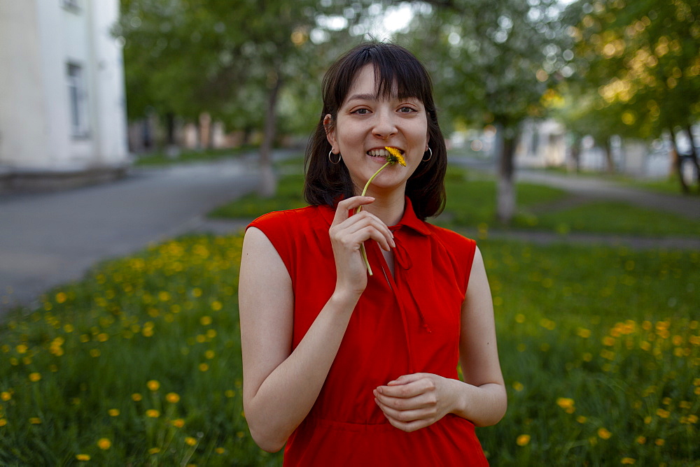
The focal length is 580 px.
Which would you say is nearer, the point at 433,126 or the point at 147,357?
the point at 433,126

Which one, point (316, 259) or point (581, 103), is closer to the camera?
point (316, 259)

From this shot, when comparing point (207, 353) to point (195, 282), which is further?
point (195, 282)

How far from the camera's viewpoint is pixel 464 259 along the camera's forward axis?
1.83 m

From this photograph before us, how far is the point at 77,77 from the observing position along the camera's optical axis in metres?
18.2

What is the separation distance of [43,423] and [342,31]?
1058cm

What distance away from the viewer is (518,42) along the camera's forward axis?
9.32m

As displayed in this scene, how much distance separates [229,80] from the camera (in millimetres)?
14406

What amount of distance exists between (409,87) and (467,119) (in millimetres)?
8791

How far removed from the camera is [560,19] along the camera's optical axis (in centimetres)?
917

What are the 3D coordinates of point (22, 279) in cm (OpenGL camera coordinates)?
(-361, -51, -643)

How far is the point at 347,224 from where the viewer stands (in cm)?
140

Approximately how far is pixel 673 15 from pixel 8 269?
7.78 metres

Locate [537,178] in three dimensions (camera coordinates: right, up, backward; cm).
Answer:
(906, 265, -2809)

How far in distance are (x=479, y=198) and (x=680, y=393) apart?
12621mm

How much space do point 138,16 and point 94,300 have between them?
9098 millimetres

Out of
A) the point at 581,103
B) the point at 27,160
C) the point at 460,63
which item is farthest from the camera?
the point at 581,103

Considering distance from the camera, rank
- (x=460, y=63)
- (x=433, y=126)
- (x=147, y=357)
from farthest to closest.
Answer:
1. (x=460, y=63)
2. (x=147, y=357)
3. (x=433, y=126)

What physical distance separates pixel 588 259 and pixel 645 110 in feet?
8.30

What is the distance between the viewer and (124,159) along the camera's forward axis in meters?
21.4

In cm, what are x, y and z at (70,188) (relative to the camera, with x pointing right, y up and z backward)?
(-799, 129, -1666)

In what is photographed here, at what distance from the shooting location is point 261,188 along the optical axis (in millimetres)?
14469

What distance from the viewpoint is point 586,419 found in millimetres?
3170
